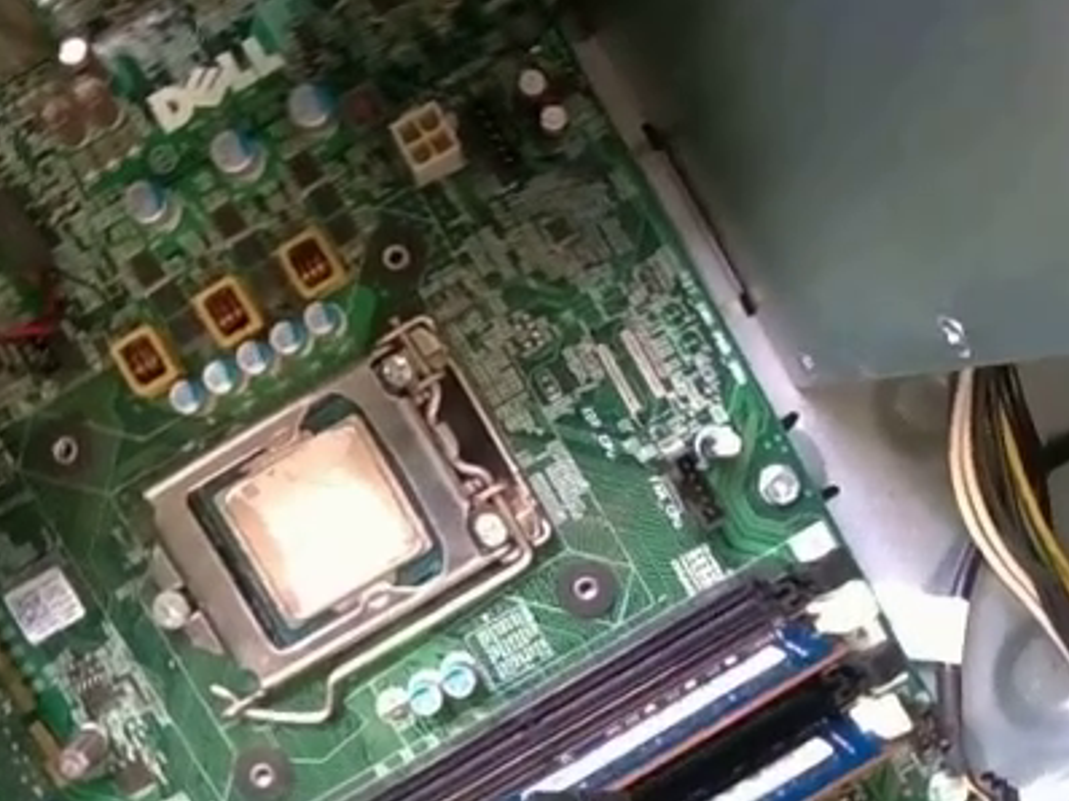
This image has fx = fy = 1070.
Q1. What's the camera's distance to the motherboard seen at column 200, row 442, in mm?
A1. 207 mm

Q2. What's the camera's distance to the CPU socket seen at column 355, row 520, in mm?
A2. 205 mm

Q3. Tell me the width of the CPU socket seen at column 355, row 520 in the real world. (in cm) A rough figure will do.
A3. 7 cm

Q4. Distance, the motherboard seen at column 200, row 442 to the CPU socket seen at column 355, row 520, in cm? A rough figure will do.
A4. 3 cm

